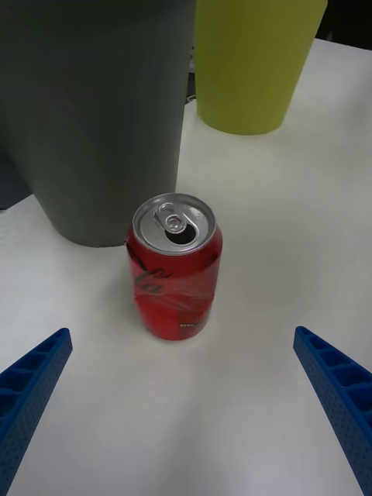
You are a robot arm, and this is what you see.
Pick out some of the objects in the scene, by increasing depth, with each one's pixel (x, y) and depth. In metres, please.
red soda can: [174, 242]; 0.190 m
dark gray bin: [92, 94]; 0.204 m

